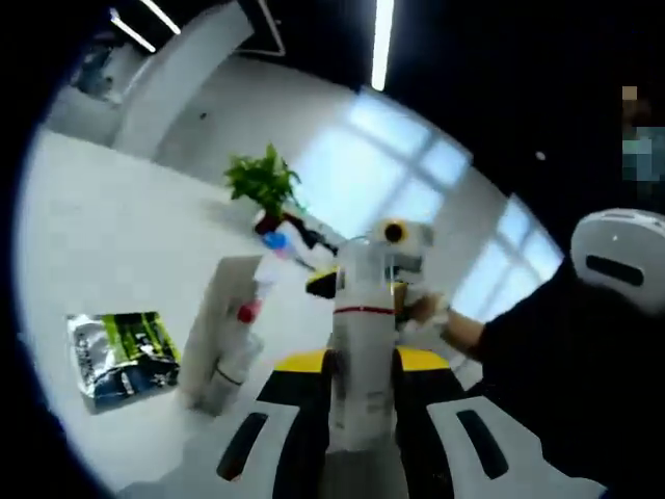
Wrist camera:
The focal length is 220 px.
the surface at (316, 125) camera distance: 216.4 centimeters
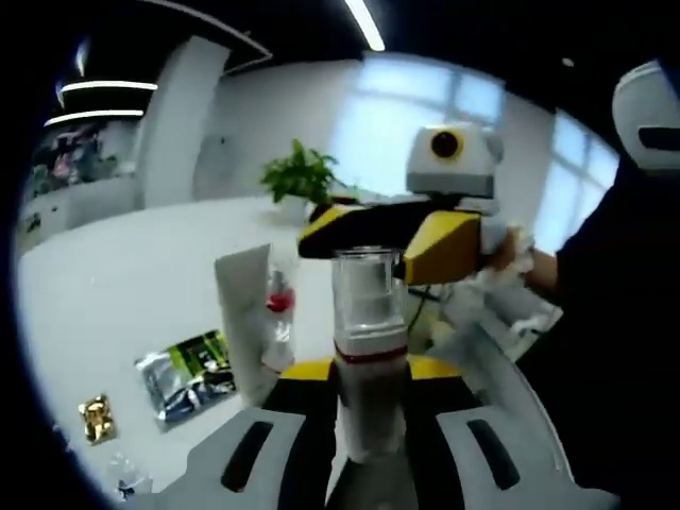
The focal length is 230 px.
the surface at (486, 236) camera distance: 10.1 centimeters
